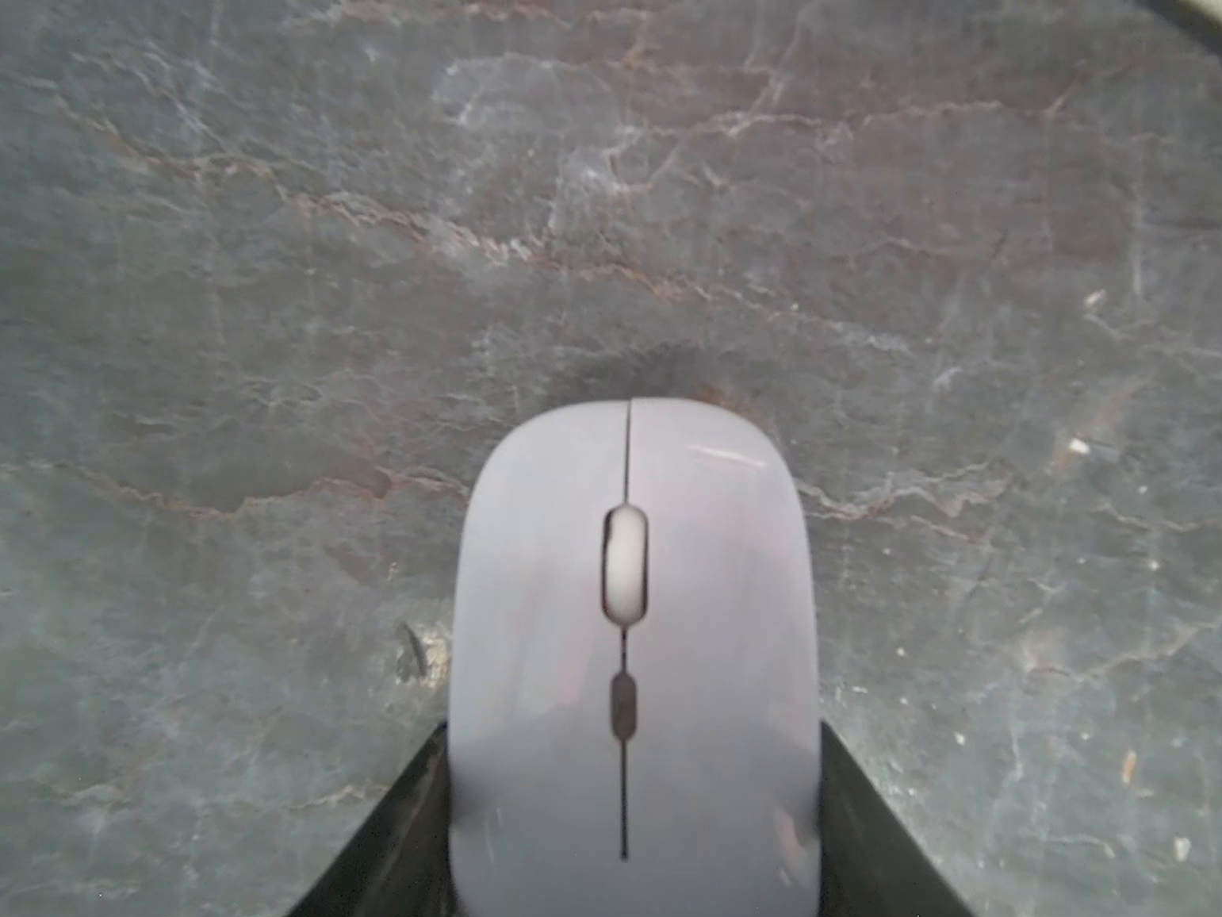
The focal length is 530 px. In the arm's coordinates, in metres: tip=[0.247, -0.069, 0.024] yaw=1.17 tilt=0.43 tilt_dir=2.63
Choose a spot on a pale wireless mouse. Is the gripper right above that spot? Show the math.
Pale wireless mouse: pixel (633, 725)
Spot straight below the gripper: (628, 761)
Offset right in the picture ≈ 0.000 m
Offset up in the picture ≈ 0.015 m
Picture right, in the arm's axes = (cos(yaw), sin(yaw)) = (cos(1.17), sin(1.17)) = (0.390, 0.921)
Picture up, in the arm's axes = (-sin(yaw), cos(yaw)) = (-0.921, 0.390)
Move = offset right × picture right + offset up × picture up = 0.000 × (0.390, 0.921) + 0.015 × (-0.921, 0.390) = (-0.014, 0.006) m
Target = tip + move = (0.247, -0.069) + (-0.014, 0.006) = (0.233, -0.063) m
Length of the move = √((-0.014)² + 0.006²) = 0.015 m
Lined up (within 0.02 m)? 0.015 < 0.02, so yes
